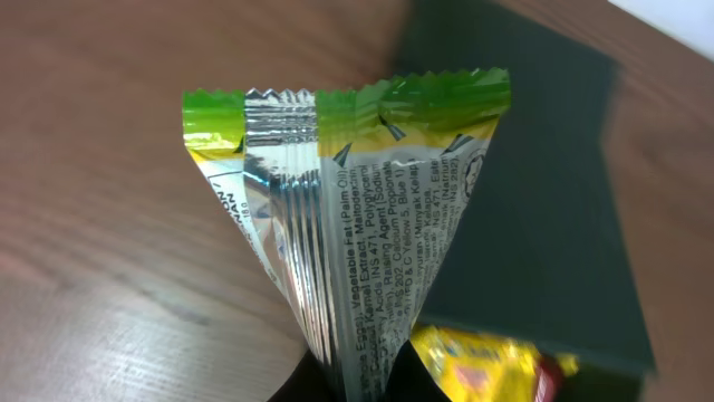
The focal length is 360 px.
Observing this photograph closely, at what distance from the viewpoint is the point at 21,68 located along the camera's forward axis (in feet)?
0.72

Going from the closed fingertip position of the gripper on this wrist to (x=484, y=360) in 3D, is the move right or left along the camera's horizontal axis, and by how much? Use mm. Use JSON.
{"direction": "right", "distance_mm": 86}

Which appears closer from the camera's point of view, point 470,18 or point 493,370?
point 493,370

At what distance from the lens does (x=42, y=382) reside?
22.3 centimetres

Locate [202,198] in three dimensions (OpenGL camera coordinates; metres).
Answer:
(-0.105, 0.002, -0.242)

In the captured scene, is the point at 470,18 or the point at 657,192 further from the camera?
the point at 657,192

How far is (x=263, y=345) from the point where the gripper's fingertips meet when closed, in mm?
182

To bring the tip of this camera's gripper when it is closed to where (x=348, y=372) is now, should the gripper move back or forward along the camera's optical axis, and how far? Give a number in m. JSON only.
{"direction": "back", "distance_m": 0.032}

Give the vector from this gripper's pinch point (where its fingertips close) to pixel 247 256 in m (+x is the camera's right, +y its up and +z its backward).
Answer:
(-0.076, -0.004, -0.153)

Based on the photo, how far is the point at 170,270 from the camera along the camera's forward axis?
238 mm

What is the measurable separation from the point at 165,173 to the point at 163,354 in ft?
0.39

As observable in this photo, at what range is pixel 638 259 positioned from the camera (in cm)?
32.1

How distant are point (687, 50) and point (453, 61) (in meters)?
0.24

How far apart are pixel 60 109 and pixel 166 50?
2.91 inches

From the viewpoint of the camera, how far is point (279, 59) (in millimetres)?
252

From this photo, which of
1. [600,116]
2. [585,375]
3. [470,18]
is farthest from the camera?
[600,116]

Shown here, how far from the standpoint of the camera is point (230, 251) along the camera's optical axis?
24.6 cm

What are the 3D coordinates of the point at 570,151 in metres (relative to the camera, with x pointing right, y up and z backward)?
(0.168, 0.040, -0.286)

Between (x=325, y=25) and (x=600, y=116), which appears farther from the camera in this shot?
(x=600, y=116)

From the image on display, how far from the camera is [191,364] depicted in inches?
9.50

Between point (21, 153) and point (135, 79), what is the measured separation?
0.262 ft

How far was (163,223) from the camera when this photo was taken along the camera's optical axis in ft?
0.78

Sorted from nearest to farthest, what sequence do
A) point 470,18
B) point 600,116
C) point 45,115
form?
point 45,115, point 470,18, point 600,116

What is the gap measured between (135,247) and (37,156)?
7.9 centimetres

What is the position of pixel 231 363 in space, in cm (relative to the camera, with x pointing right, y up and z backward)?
(-8.8, -11.1, -24.7)

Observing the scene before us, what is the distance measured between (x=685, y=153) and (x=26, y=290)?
527 millimetres

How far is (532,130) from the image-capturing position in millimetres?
278
